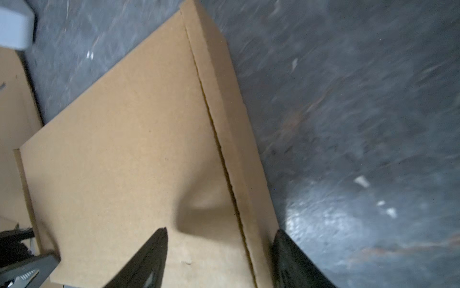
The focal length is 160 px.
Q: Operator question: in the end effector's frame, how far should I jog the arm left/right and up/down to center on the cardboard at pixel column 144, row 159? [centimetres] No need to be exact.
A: 5 cm left, 3 cm up.
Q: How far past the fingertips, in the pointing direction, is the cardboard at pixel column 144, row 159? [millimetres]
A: About 34 mm.
